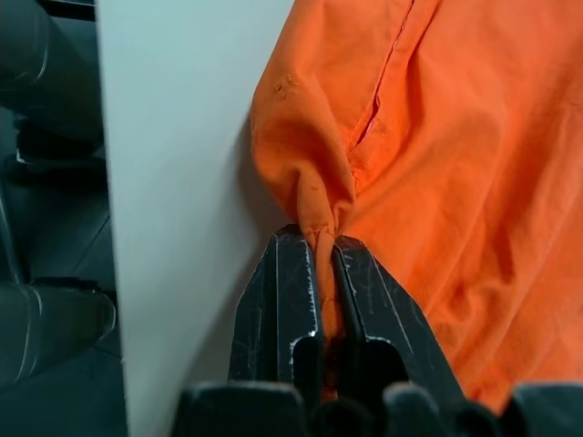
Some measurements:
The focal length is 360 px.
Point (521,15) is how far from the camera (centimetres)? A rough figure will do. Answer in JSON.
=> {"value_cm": 14}
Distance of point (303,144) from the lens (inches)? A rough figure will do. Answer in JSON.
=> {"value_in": 4}
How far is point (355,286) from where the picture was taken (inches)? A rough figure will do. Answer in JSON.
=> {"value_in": 3}
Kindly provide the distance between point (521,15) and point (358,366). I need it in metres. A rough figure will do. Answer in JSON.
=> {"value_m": 0.15}
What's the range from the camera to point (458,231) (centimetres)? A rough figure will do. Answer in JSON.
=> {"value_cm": 11}
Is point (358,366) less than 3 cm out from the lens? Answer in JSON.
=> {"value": false}
